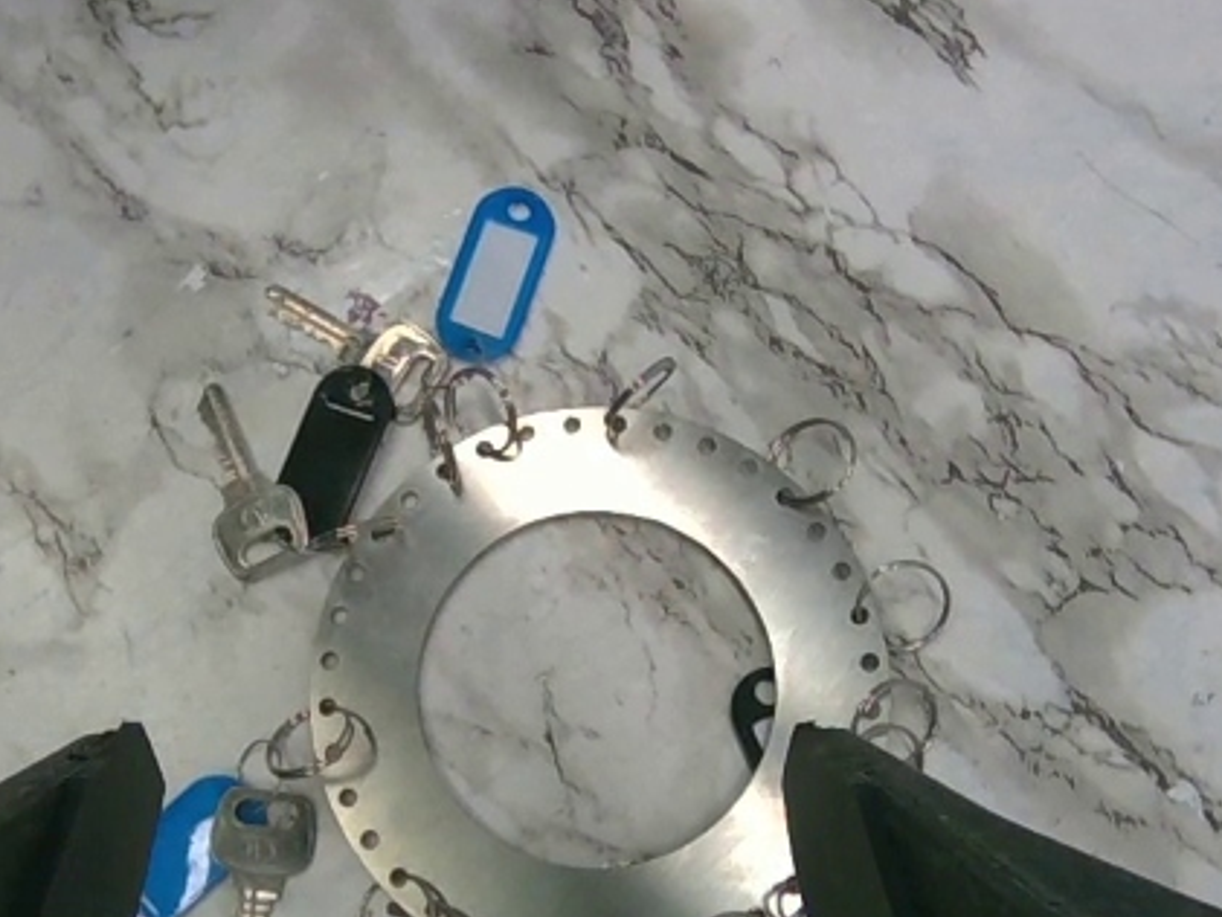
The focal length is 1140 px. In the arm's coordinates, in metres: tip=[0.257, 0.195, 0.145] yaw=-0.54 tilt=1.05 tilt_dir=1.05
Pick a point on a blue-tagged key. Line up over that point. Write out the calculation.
Blue-tagged key: at (187, 874)
Where the gripper would land: (511, 784)
Offset right in the image ~ -0.080 m
Offset up in the image ~ -0.020 m
Image right, in the arm's axes = (cos(yaw), sin(yaw)) = (cos(-0.54), sin(-0.54)) = (0.858, -0.514)
Image up, in the arm's axes = (-sin(yaw), cos(yaw)) = (0.514, 0.858)
Move = offset right * image right + offset up * image up = -0.080 * (0.858, -0.514) + (-0.020) * (0.514, 0.858) = (-0.079, 0.024) m
Goal = tip + move = (0.257, 0.195) + (-0.079, 0.024) = (0.178, 0.219) m
Distance to move = sqrt((-0.079)**2 + 0.024**2) = 0.083 m
Lined up already (within 0.02 m)? 0.083 >= 0.02, so no
